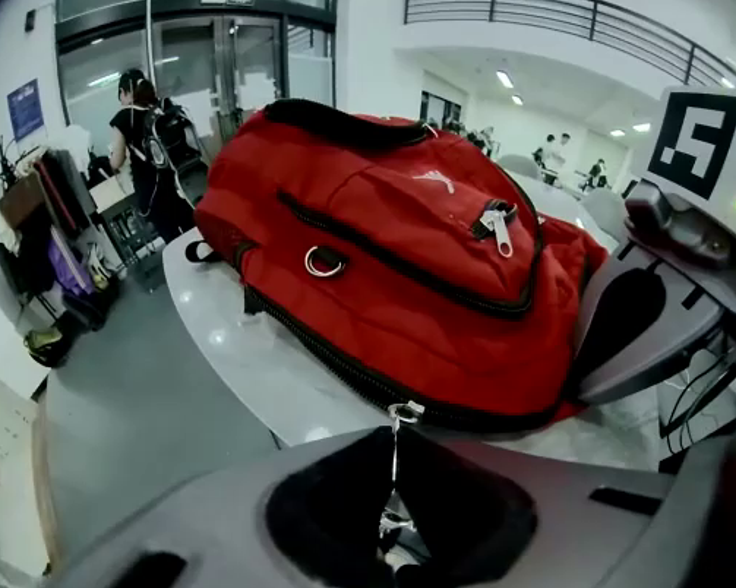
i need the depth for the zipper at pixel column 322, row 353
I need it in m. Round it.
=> about 0.14 m
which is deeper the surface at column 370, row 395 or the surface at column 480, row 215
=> the surface at column 480, row 215
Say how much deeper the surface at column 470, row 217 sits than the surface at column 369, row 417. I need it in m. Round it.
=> about 0.03 m
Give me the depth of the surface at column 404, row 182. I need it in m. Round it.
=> about 0.16 m
